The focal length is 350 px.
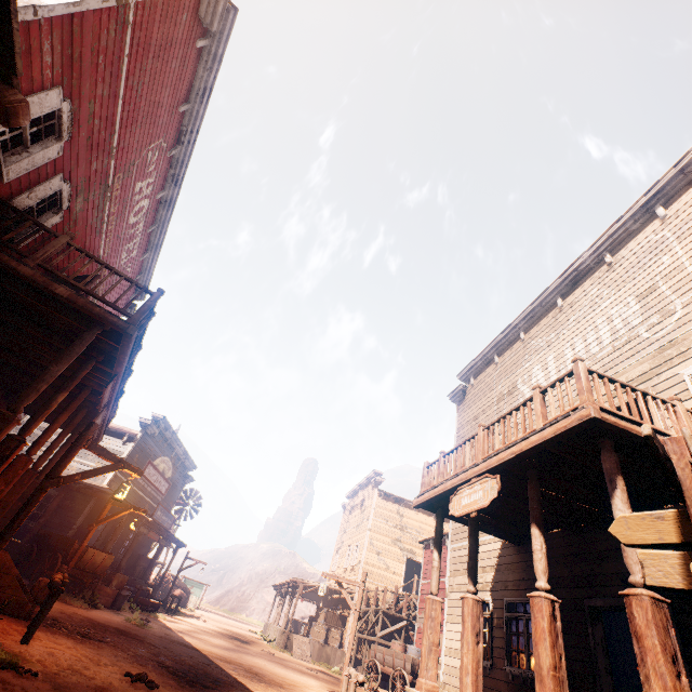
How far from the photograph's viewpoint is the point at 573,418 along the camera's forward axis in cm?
532

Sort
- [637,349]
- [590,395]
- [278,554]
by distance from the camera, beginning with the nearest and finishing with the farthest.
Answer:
[590,395] → [637,349] → [278,554]

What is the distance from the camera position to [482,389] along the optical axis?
15.4 metres

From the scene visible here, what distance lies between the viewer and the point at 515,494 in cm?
756

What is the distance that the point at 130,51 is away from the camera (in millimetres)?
7141

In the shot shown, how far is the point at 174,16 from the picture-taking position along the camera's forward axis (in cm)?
769

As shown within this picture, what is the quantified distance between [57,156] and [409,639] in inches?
1102

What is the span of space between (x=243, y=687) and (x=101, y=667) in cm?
380

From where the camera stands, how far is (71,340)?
308 inches

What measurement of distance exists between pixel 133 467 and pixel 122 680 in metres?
3.65

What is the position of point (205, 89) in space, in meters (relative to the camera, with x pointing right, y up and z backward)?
(-4.27, 7.83, -10.55)

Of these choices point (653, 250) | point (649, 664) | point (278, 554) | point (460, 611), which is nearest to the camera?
point (649, 664)

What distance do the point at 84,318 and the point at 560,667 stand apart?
389 inches

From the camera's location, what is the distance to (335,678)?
53.8 feet

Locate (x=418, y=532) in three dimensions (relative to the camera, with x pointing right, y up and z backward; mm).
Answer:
(5725, -14630, -27141)

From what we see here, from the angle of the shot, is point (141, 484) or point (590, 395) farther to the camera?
point (141, 484)

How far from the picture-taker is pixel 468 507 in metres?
7.12

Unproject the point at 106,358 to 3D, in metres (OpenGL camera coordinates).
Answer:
(-5.59, -0.29, -8.07)

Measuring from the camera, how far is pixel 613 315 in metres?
9.77

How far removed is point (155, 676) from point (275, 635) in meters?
23.0

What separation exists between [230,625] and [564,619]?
31.7 meters

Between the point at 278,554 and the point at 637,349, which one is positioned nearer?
the point at 637,349

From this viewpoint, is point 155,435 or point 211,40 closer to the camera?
point 211,40
